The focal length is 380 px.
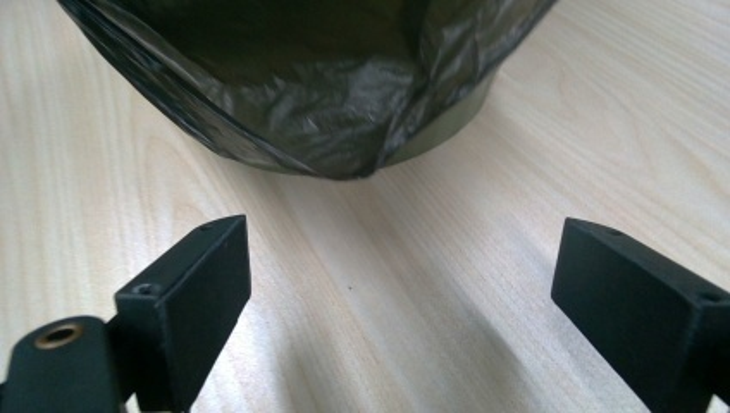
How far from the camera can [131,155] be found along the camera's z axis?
0.525ft

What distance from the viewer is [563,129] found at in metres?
0.160

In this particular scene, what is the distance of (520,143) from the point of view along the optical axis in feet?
0.515

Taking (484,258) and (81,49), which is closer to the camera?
(484,258)

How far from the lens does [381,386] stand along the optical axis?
10.9 centimetres

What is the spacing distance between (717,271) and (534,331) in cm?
6.7

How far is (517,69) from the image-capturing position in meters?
0.182

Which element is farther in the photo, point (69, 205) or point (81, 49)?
point (81, 49)

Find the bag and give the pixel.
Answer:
(310, 95)

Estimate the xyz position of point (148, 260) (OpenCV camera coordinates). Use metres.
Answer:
(-0.077, 0.019, 0.133)

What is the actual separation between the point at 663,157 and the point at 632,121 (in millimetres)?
21

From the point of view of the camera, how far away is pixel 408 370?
0.111m

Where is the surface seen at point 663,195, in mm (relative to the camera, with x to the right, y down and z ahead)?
(113, -4, 141)

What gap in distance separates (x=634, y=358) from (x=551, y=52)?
16.7 centimetres

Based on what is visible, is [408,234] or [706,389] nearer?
[706,389]

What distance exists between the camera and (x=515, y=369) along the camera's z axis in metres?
0.110

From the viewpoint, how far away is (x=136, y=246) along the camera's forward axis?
5.36 inches

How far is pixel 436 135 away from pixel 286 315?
0.295ft
